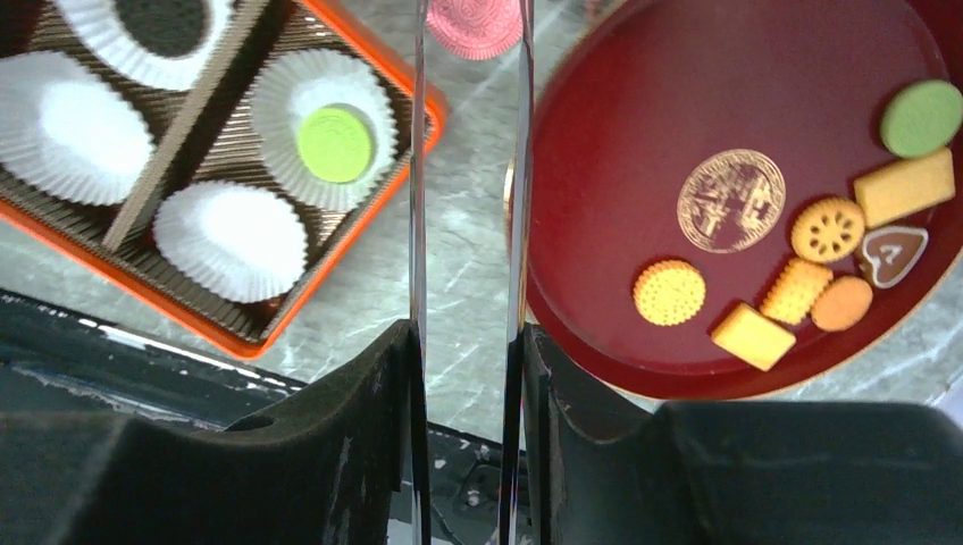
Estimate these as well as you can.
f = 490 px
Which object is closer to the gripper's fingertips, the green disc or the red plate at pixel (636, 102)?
the red plate

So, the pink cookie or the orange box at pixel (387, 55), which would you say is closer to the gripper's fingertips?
the pink cookie

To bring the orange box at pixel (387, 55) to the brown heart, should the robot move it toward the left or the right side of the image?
right

